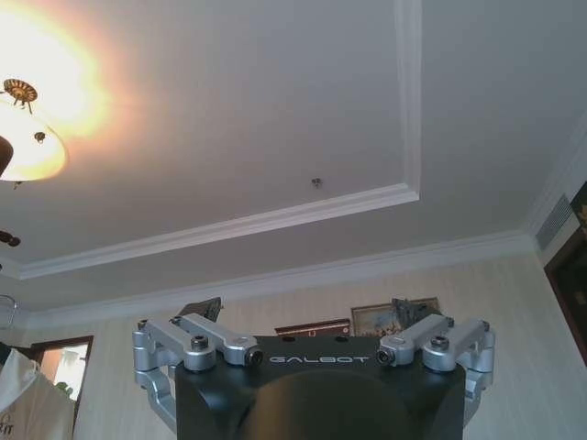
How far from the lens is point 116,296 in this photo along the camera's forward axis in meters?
4.358

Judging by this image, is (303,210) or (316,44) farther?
(303,210)

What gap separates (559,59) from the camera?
1.783m

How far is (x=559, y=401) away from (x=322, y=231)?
7.460ft

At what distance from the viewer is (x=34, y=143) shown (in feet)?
5.429

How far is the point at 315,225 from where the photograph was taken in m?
3.096

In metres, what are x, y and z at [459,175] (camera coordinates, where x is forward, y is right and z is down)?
(2.586, 1.229, -0.340)

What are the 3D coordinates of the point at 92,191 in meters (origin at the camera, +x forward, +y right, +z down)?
(2.696, -1.497, -0.238)

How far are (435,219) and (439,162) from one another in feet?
2.734

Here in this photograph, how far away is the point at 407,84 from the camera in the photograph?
1.955m

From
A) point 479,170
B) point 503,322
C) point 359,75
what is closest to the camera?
point 359,75

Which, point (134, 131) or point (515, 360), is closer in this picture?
point (134, 131)

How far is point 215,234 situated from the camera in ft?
10.596

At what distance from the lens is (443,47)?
1.693 meters

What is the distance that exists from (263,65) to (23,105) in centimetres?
129.7

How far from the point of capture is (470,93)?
76.38 inches

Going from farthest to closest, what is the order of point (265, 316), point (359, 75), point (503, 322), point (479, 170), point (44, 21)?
point (265, 316) > point (503, 322) > point (479, 170) > point (359, 75) > point (44, 21)

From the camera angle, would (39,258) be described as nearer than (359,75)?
No

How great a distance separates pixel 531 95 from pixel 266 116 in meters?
1.494

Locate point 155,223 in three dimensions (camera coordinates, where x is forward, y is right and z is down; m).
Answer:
(3.153, -1.185, 0.006)

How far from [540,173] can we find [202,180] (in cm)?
250.4

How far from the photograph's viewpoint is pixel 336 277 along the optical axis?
148.94 inches

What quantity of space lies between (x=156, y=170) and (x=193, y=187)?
315mm
